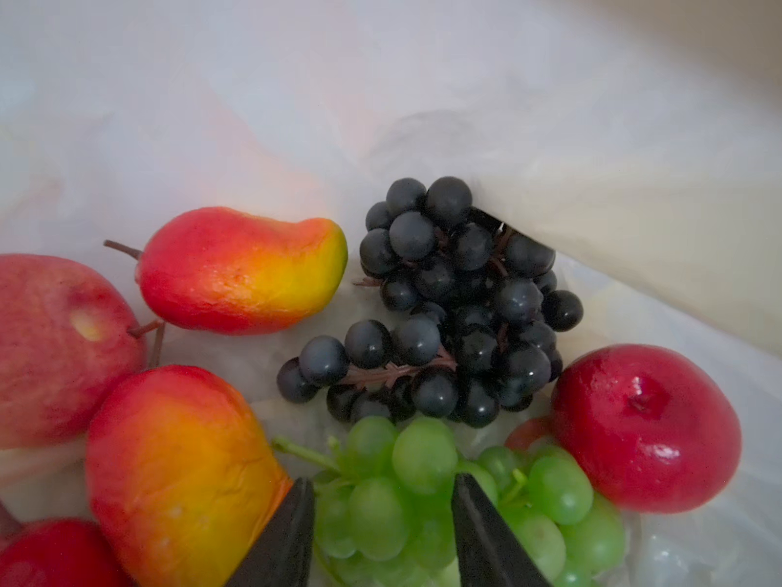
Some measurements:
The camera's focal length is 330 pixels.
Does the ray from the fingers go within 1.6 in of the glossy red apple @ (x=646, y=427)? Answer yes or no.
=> No
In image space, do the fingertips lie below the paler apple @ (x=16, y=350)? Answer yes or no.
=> Yes
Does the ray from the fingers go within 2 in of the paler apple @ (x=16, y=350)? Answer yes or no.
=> No
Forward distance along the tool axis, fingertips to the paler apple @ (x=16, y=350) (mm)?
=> 18 mm
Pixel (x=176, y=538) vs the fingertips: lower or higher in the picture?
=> Lower
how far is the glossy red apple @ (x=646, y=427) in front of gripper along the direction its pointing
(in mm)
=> 20 mm
